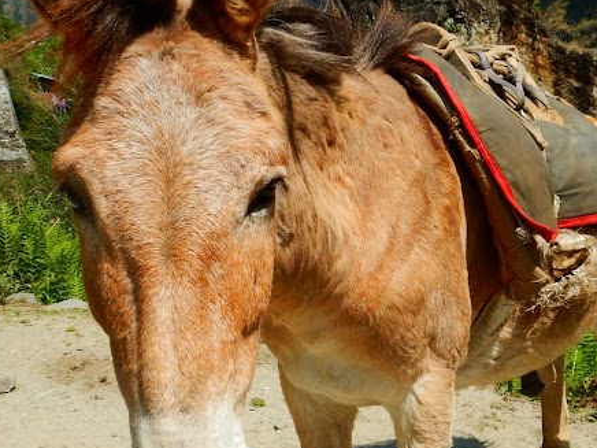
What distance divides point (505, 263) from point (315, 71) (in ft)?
3.79

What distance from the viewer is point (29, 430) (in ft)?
15.8

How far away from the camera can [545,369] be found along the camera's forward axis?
3.86m

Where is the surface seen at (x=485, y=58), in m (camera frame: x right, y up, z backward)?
(0.93, 0.82, -3.08)

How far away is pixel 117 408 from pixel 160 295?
414cm

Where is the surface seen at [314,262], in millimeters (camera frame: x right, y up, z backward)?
(51, -117, -1876)

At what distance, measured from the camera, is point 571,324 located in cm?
290

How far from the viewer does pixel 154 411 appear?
1.31 m

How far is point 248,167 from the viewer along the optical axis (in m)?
1.49

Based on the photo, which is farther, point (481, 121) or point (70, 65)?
point (481, 121)

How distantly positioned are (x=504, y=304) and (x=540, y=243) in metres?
0.36

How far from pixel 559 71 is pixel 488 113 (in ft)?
22.2

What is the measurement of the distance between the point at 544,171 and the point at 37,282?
22.8 feet

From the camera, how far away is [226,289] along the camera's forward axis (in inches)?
56.2

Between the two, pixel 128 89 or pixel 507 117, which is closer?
pixel 128 89

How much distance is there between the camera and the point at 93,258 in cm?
152

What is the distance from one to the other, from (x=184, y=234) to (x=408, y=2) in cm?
726

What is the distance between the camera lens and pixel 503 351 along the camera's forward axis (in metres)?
2.73

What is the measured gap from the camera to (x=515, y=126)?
2541 mm

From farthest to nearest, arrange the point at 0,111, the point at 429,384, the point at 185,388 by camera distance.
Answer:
the point at 0,111
the point at 429,384
the point at 185,388

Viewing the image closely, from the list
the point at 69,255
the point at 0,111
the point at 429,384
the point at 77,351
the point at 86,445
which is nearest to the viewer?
the point at 429,384

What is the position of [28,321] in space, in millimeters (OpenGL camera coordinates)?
(-2927, -1067, -6963)

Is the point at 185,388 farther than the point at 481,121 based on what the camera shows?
No
